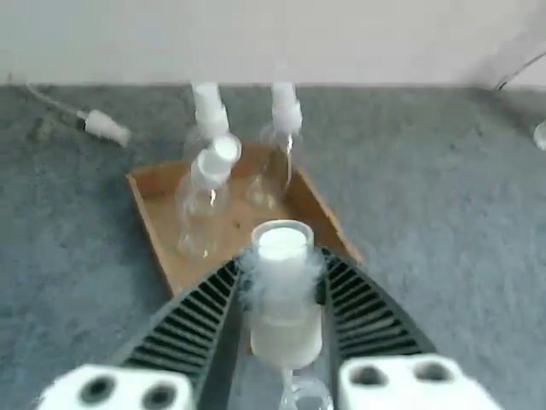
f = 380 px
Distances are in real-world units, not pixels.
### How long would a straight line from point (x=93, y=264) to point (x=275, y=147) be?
~194 millimeters

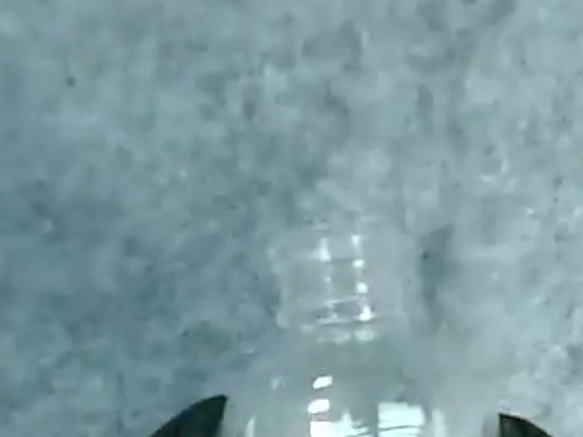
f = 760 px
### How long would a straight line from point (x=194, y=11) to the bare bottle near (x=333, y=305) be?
~48 millimeters

